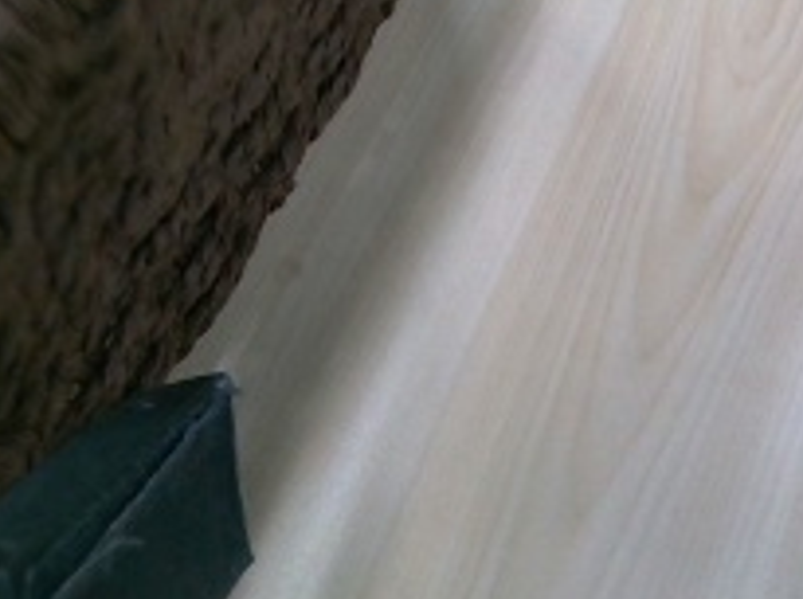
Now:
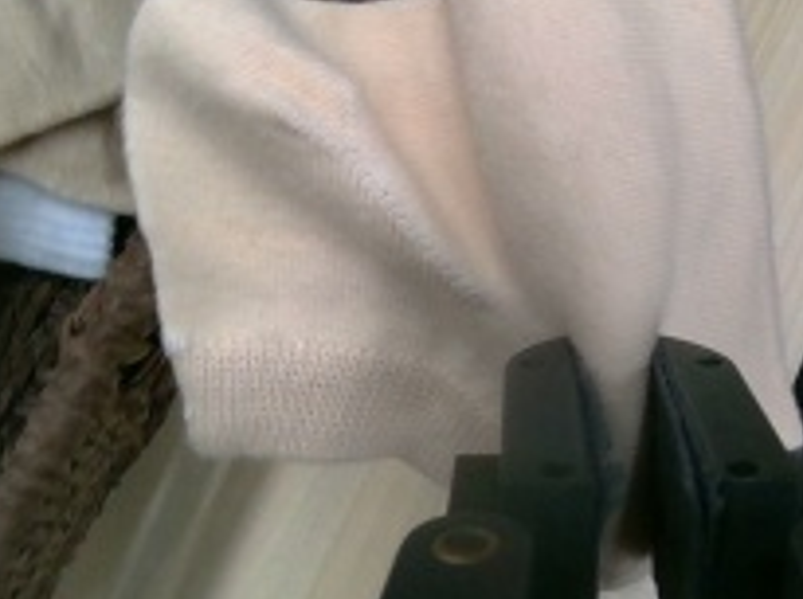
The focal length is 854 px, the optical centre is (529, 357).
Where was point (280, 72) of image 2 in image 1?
out of view
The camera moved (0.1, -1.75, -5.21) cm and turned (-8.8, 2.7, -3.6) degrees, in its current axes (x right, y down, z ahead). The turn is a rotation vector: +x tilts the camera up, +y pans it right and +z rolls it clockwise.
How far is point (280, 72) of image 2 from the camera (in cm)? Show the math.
Same point in image 1: out of view, so can't triangulate
Estimated depth ≈ 9.6 cm
